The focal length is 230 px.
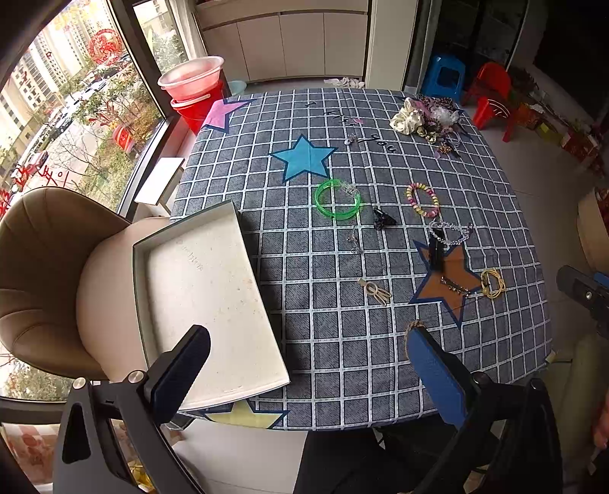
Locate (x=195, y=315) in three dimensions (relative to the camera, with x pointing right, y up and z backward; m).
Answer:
(-0.171, -0.086, -0.325)

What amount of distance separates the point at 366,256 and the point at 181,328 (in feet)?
1.016

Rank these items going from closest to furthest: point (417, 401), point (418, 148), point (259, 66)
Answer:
1. point (417, 401)
2. point (418, 148)
3. point (259, 66)

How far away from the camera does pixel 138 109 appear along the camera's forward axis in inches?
34.59

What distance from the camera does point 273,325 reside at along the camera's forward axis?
0.322 metres

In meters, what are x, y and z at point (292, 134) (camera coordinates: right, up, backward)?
(-0.033, 0.272, -0.457)

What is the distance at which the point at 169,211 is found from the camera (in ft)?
3.273

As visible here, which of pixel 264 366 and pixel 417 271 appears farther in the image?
pixel 417 271

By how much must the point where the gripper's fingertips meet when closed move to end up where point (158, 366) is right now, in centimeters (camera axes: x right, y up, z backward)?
(-5.9, -0.8, 5.8)

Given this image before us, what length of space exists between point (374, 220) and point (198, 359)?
0.339 meters

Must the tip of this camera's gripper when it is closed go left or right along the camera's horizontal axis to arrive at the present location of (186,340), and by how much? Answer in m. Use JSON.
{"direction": "left", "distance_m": 0.053}

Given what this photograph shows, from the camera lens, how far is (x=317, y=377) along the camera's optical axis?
0.292m

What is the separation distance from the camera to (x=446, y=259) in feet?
1.121

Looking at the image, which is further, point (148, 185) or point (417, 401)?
point (148, 185)

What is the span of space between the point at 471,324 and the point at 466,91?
2.054 m

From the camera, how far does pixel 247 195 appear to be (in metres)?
0.402

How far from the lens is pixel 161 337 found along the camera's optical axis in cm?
31.4

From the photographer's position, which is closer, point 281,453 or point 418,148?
point 418,148

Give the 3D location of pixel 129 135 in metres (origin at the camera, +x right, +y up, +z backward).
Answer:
(-0.965, 0.674, -0.867)

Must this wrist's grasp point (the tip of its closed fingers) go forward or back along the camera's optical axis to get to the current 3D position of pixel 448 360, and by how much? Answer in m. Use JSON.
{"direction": "back", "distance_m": 0.054}

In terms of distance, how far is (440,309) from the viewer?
31.5 cm

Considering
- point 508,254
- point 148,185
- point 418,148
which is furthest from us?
point 148,185

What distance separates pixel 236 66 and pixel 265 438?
225.5 centimetres

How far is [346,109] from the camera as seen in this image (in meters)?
0.486

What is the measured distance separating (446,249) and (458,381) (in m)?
0.342

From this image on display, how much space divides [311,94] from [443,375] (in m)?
0.667

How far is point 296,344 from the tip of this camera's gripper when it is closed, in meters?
0.199
